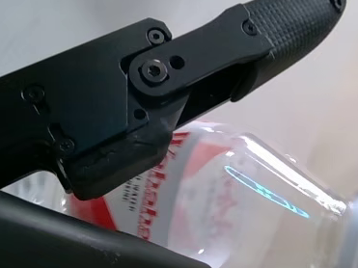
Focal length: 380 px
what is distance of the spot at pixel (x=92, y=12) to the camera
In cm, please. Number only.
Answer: 22.0
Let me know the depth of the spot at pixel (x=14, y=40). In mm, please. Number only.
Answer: 183
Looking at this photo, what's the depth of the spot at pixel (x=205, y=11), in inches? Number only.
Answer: 11.9
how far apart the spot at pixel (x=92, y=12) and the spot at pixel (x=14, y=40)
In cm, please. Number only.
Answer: 5.2
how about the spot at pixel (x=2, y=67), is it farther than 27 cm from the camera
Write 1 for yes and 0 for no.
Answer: 0
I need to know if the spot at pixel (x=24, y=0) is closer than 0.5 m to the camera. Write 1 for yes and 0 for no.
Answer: 1
